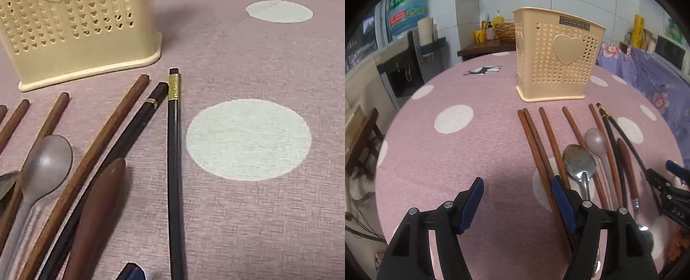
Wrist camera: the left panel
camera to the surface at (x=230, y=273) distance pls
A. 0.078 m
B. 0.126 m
B. 0.126 m
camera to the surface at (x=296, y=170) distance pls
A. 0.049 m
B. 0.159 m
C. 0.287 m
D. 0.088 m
B. 0.159 m
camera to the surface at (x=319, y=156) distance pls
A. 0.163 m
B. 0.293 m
A. 0.163 m
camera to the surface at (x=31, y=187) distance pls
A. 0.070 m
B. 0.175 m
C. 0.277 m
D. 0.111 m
B. 0.175 m
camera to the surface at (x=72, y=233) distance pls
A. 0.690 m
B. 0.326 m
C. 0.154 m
C. 0.154 m
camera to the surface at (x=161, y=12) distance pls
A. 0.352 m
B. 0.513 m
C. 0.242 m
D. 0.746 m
A. 0.352 m
